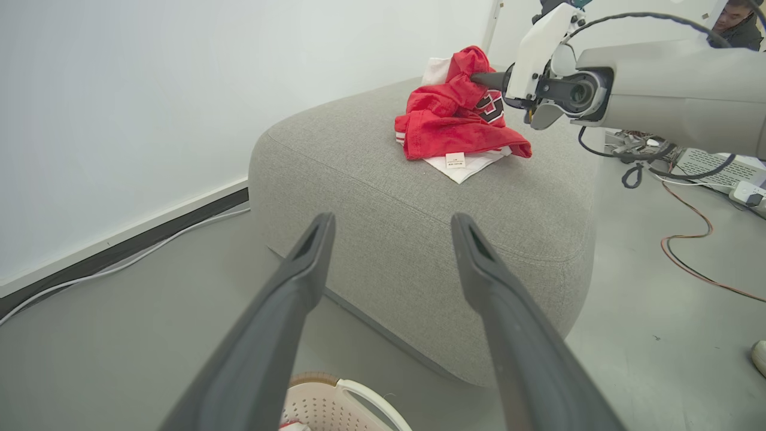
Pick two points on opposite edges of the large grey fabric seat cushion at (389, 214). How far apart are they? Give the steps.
Physical span ≈ 50.8 cm
Endpoints: (249, 174), (590, 273)
Span in pixels = √((590 − 249)² + (273 − 174)²) = 355 px
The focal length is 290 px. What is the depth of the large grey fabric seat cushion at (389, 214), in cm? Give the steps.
Depth = focal length × physical span ÷ span in pixels = 290 × 50.8 ÷ 355 = 41.5 cm
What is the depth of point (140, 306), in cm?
52.0
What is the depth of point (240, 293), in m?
0.577
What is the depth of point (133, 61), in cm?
47.5
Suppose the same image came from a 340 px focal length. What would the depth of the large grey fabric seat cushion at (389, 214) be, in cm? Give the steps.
Depth = focal length × physical span ÷ span in pixels = 340 × 50.8 ÷ 355 = 48.7 cm
